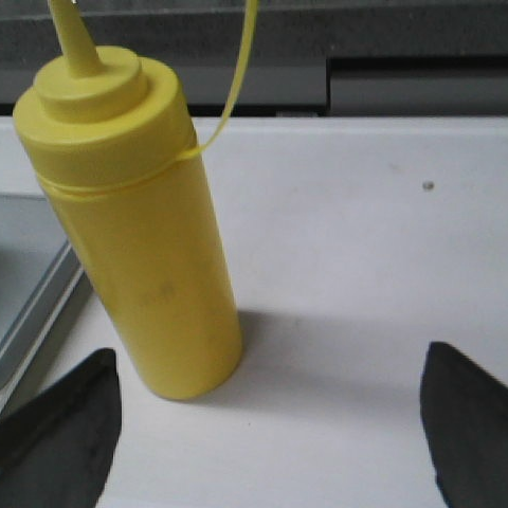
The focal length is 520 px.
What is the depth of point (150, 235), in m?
0.197
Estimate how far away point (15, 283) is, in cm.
30.7
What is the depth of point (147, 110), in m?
0.177
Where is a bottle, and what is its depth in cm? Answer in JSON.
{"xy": [103, 122], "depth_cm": 17.4}
